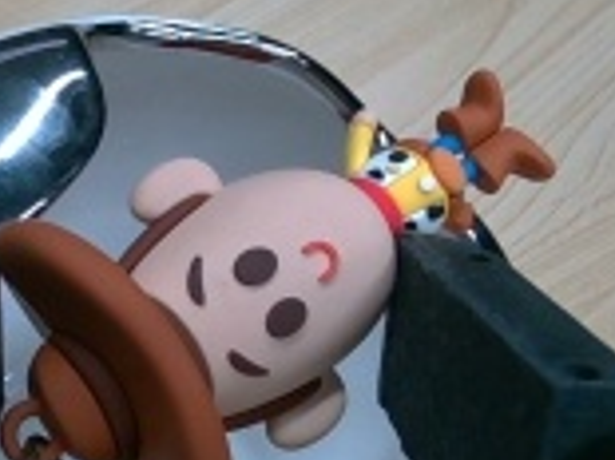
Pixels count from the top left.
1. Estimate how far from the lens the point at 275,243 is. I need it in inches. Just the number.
3.9
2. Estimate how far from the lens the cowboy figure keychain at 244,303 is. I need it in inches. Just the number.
3.8
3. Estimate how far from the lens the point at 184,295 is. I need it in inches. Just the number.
3.8
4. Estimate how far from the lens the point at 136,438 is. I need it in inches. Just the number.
3.7
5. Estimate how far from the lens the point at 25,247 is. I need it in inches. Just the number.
3.6
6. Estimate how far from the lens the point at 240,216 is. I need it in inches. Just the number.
4.1
